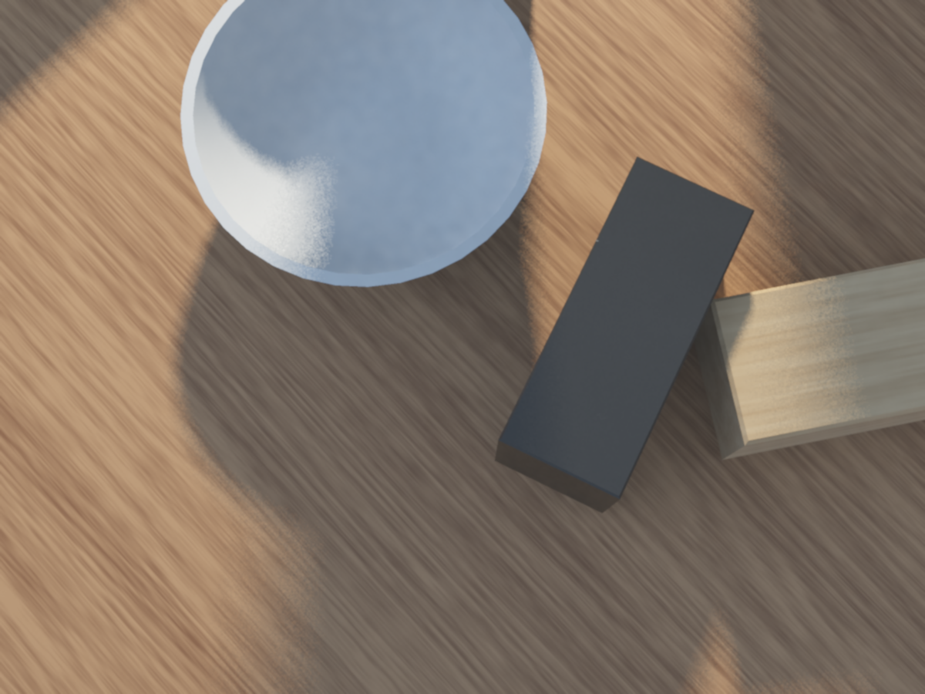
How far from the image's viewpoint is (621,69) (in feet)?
1.171

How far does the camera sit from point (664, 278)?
303mm

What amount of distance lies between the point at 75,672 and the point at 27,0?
0.592 feet

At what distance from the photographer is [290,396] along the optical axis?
0.339 m

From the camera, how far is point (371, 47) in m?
0.352

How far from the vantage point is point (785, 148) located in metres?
0.352

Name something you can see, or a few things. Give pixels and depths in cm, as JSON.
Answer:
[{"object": "bowl", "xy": [363, 131], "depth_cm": 34.9}]

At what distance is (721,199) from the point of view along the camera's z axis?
0.307 metres

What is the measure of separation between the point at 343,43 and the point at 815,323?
5.63 inches

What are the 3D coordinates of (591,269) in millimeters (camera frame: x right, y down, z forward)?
(30, -18, 304)

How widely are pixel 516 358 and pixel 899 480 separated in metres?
0.102

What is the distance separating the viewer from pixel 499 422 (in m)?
0.338

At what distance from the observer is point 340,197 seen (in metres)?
0.346

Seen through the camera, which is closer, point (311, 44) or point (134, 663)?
point (134, 663)

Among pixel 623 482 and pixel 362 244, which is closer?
pixel 623 482

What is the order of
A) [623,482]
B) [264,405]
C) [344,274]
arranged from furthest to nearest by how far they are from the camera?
1. [264,405]
2. [344,274]
3. [623,482]

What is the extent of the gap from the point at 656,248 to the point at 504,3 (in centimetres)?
7.6

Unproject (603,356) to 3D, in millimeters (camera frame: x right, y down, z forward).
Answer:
(32, 2, 299)
